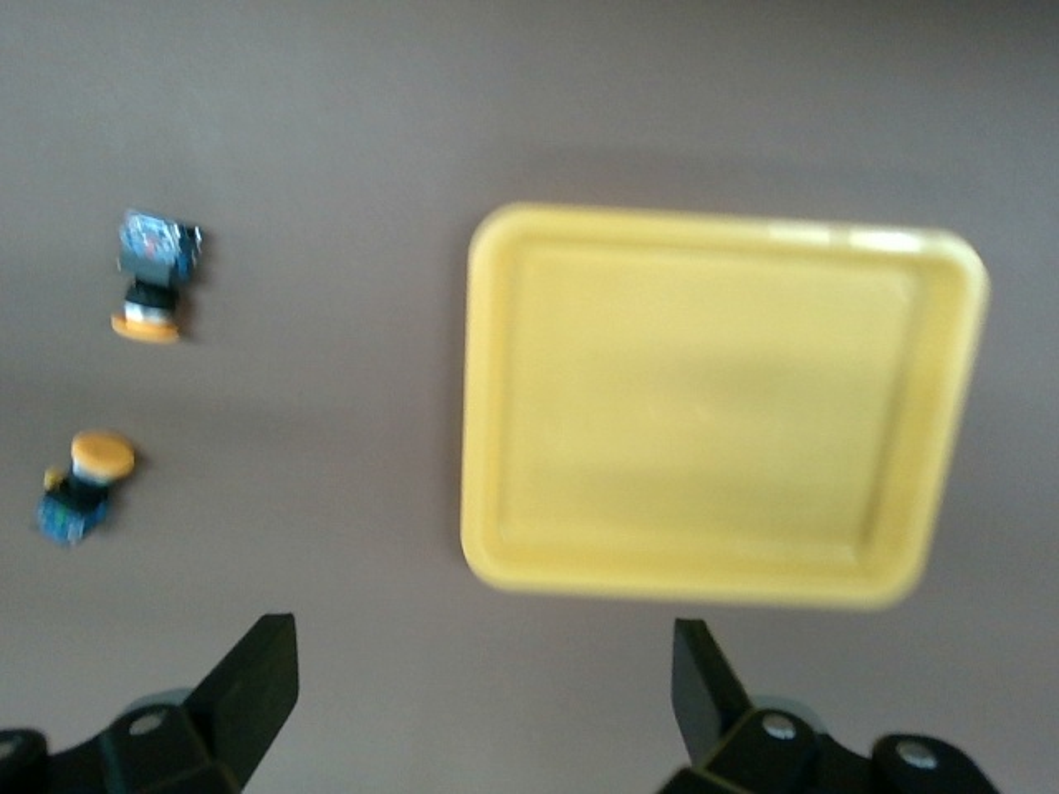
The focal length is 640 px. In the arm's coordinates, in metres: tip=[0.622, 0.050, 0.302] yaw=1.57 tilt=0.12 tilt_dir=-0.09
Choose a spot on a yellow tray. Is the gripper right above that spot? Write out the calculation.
Yellow tray: at (712, 412)
Where the gripper would land: (518, 386)
Error right in the image ≈ 0.139 m
Error up in the image ≈ -0.020 m
Image right, in the arm's axes = (cos(yaw), sin(yaw)) = (cos(1.57), sin(1.57)) = (0.001, 1.000)
Image up, in the arm's axes = (-sin(yaw), cos(yaw)) = (-1.000, 0.001)
Move = error right × image right + error up × image up = 0.139 × (0.001, 1.000) + (-0.020) × (-1.000, 0.001) = (0.020, 0.139) m
Goal = tip + move = (0.622, 0.050) + (0.020, 0.139) = (0.642, 0.189) m
Length of the move = √(0.020² + 0.139²) = 0.140 m
Lined up (within 0.02 m)? 0.140 ≥ 0.02, so no
